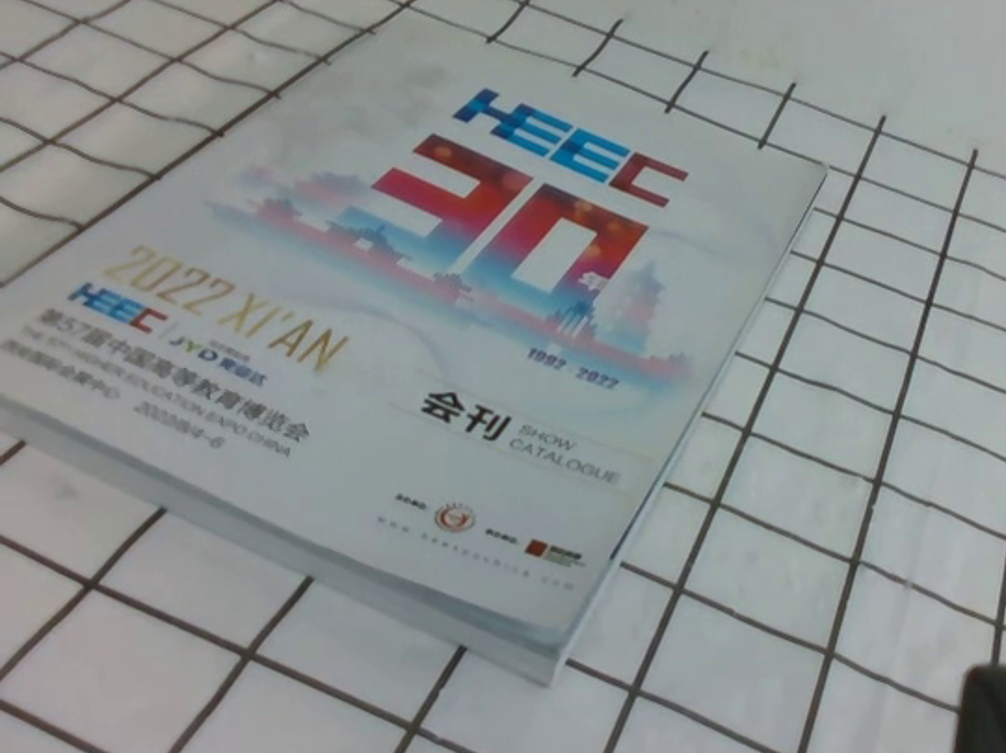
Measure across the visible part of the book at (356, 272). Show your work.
Real size ≈ 20.8 cm
Opposite edges: (161, 180), (690, 431)
Size in the image = √((690 − 161)² + (431 − 180)²) = 586 px
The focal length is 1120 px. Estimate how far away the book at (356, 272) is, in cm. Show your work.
Distance = focal length × real size / size in the image = 1120 × 20.8 / 586 = 39.8 cm
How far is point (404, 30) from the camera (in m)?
0.513
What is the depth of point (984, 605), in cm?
35.5
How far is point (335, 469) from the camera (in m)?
0.328
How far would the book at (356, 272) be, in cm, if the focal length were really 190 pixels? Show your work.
Distance = focal length × real size / size in the image = 190 × 20.8 / 586 = 6.7 cm
